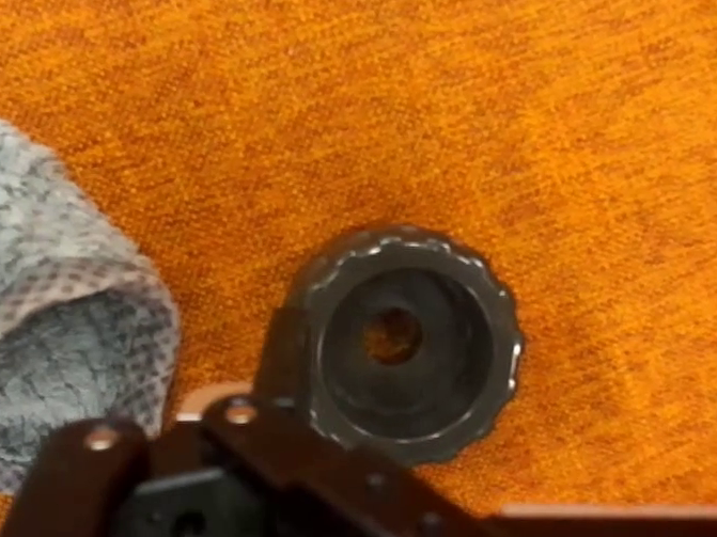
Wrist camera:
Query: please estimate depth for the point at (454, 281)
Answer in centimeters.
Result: 18.2 centimeters
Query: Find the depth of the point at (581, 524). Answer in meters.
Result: 0.095 meters
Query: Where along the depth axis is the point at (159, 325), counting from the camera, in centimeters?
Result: 18.8 centimeters
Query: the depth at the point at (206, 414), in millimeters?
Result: 116 millimeters
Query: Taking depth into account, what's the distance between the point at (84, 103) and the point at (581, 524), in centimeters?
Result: 16.2 centimeters
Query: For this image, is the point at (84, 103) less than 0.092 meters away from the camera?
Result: no
